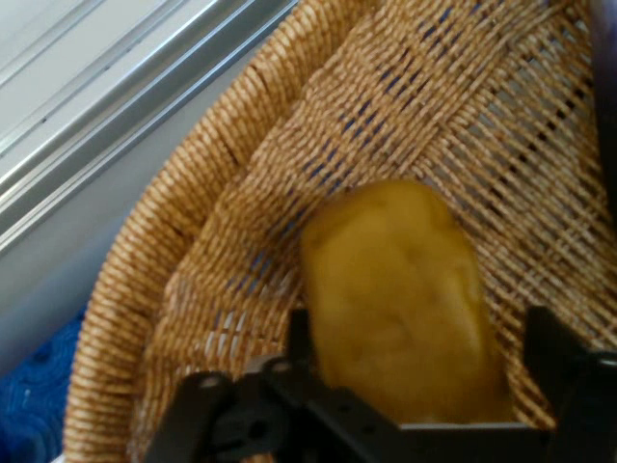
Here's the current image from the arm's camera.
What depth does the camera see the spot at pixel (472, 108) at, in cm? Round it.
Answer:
22 cm
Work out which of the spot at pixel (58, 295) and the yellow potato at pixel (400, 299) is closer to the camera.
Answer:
the yellow potato at pixel (400, 299)
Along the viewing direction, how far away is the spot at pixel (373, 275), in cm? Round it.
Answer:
17 cm
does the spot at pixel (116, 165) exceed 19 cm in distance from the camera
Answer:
yes
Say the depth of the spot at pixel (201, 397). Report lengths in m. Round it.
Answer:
0.12 m
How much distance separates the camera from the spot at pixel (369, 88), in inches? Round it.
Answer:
8 in
